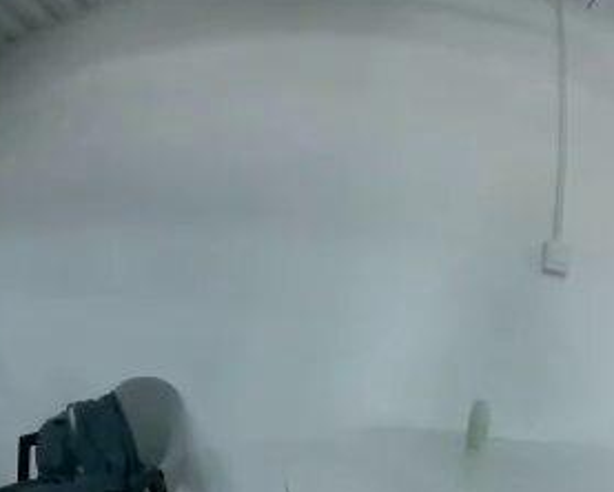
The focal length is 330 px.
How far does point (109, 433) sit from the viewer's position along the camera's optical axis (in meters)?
0.91

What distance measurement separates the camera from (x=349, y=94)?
1140 millimetres

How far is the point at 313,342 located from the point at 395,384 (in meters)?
0.27

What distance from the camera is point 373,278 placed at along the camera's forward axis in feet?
3.11

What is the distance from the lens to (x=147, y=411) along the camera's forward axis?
3.180 ft

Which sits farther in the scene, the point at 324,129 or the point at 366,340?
the point at 324,129

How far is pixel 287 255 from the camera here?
3.372ft

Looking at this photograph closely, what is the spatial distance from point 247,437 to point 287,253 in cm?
56.3

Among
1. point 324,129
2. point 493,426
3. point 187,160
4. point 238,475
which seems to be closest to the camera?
point 493,426

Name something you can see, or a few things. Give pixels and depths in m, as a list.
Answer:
- small bottle [475, 424]: 0.660 m

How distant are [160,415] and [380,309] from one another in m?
0.75

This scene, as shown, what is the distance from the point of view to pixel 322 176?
42.24 inches

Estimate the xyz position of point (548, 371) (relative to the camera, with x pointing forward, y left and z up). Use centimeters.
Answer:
(74.5, -69.2, -32.6)

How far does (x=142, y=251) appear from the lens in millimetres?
1164

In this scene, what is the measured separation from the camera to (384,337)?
89.2 centimetres

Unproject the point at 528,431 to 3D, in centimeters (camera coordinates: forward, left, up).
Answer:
(70.7, -62.9, -50.7)

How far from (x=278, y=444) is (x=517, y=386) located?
2.433 feet

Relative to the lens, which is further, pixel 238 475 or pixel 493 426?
pixel 238 475
